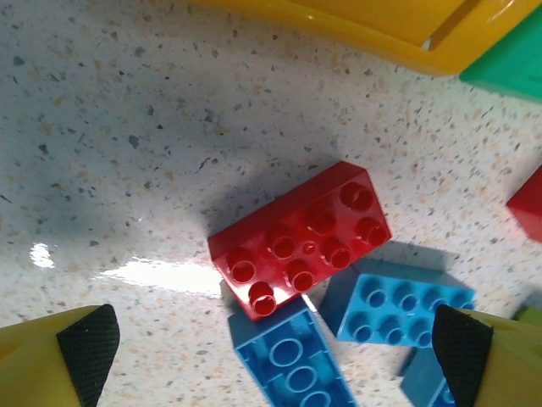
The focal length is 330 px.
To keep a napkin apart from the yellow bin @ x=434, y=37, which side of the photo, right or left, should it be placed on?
left
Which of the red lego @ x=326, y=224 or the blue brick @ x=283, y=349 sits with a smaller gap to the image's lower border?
the blue brick
